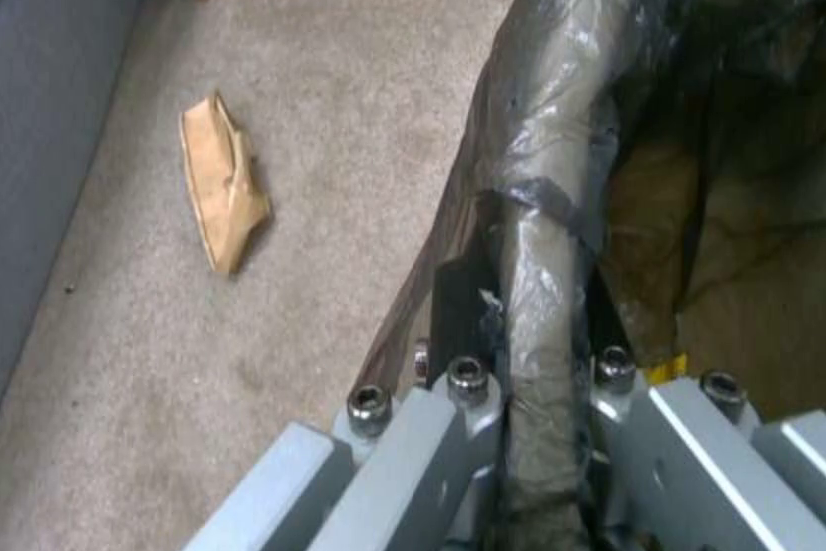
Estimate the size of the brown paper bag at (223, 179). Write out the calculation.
True size ≈ 18.6 cm
Endpoints: (202, 100), (244, 252)
Size in pixels = √((244 − 202)² + (252 − 100)²) = 158 px
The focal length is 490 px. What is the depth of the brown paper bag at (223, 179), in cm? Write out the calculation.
Depth = focal length × true size / size in pixels = 490 × 18.6 / 158 = 57.7 cm
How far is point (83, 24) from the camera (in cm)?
65.9
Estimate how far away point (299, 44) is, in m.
0.753
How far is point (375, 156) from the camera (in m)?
0.648
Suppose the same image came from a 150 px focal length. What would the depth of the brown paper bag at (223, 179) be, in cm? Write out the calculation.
Depth = focal length × true size / size in pixels = 150 × 18.6 / 158 = 17.7 cm
